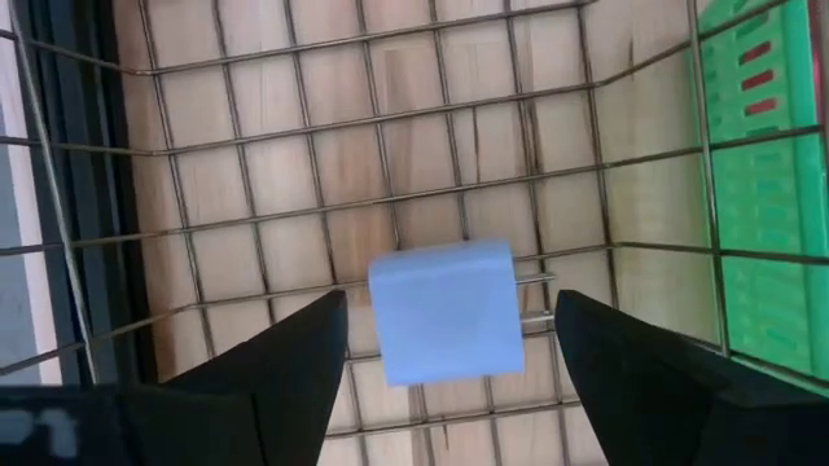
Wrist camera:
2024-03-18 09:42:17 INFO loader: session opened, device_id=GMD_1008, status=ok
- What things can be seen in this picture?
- Blue block, wire basket, wooden surface, green plastic basket, black gripper fingers.
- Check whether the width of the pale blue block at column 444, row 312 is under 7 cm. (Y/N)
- Y
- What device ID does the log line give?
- The device ID in the log line is GMD_1008.
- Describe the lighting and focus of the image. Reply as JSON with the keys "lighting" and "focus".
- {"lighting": "bright", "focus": "slightly soft"}
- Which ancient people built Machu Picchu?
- The Inca.
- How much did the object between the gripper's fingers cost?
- Can't tell from the photo.
